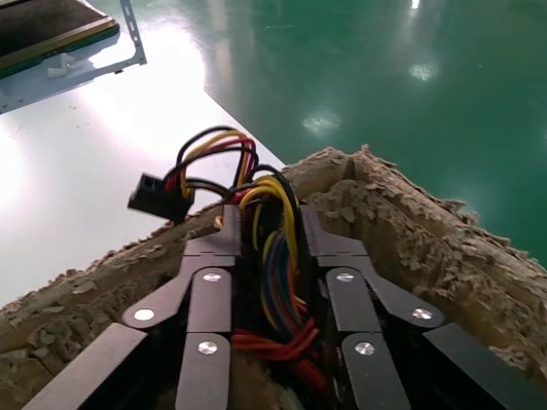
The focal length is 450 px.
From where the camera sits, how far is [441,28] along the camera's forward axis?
8.024 feet

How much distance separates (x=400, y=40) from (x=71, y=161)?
210.1cm

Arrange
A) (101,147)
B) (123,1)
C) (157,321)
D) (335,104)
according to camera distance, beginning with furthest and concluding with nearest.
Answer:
(335,104) → (123,1) → (101,147) → (157,321)

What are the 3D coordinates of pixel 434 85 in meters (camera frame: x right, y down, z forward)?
(0.711, -0.530, 2.058)

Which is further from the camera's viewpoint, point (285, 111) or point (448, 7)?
point (448, 7)

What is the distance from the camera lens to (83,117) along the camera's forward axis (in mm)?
746

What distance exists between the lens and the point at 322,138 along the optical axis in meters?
1.83

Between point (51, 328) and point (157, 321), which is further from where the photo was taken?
point (51, 328)

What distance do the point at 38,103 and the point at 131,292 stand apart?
760mm

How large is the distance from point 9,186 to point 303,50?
197.0 cm

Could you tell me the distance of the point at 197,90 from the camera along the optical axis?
80.3cm

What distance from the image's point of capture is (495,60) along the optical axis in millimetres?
2174

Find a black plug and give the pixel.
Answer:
[158, 194]

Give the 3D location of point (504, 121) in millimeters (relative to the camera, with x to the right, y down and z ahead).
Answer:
(908, -329, 1842)

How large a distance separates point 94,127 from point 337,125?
1301mm

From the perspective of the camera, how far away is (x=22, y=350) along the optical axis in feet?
0.51

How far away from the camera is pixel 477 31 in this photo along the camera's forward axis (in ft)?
7.86

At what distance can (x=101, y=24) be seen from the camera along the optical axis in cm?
155.1
